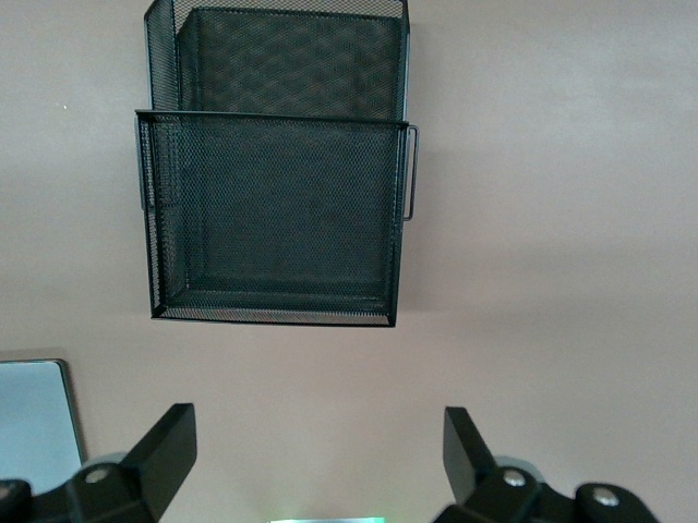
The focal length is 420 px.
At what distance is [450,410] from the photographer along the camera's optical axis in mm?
144

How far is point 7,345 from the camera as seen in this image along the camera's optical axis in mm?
584

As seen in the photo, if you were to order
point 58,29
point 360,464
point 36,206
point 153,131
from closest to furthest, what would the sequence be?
1. point 153,131
2. point 58,29
3. point 36,206
4. point 360,464

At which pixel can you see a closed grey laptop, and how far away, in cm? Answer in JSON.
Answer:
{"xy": [38, 418], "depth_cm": 60.5}

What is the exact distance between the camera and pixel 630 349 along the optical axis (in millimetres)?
596

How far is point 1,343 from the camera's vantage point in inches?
22.96

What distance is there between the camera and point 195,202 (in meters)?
0.52

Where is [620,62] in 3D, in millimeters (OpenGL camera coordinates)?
(328, 246, -511)

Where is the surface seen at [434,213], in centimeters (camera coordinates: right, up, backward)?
(10.8, 6.5, -54.9)

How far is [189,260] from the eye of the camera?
518 millimetres

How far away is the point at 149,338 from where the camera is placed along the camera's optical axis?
23.00 inches

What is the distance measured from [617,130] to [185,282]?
1.853ft

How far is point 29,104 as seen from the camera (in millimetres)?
512

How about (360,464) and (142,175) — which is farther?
(360,464)

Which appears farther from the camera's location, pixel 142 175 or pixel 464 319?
pixel 464 319

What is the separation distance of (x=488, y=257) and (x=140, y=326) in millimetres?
484

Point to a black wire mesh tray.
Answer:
(272,208)

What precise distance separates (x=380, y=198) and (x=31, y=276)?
0.48 meters

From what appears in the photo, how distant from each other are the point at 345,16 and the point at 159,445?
50.8 cm
